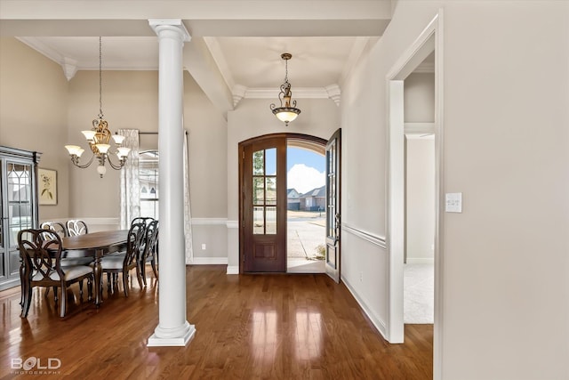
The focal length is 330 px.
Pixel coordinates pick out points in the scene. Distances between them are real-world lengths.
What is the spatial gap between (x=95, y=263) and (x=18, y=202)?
82.0 inches

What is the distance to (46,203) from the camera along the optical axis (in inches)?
235

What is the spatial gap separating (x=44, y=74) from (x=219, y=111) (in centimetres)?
314

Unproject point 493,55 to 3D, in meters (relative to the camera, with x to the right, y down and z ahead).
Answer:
(0.93, -0.60, 1.47)

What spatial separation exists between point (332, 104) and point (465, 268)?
4555 millimetres

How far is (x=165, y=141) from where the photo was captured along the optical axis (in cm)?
294

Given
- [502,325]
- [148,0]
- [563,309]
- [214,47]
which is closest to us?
[563,309]

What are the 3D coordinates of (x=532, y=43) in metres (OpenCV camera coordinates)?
(0.94, -0.56, 1.26)

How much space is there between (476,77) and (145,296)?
14.5 ft

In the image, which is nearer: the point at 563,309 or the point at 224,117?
the point at 563,309

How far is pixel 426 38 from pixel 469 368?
194 cm

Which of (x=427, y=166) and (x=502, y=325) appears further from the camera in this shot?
(x=427, y=166)

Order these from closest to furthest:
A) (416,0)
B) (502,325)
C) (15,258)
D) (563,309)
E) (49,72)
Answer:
(563,309) < (502,325) < (416,0) < (15,258) < (49,72)

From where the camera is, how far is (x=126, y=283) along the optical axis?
4.46m

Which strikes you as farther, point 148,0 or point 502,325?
point 148,0

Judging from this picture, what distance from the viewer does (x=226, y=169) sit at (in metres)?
6.52

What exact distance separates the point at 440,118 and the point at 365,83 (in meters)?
2.09

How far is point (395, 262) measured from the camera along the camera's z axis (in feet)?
9.59

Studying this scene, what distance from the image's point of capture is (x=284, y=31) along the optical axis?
307cm

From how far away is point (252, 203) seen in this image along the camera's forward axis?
584 centimetres

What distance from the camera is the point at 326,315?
12.0ft

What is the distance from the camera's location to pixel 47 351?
2.84 metres

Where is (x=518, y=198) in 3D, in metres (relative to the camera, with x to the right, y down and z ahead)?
(0.94, 0.04, 1.33)
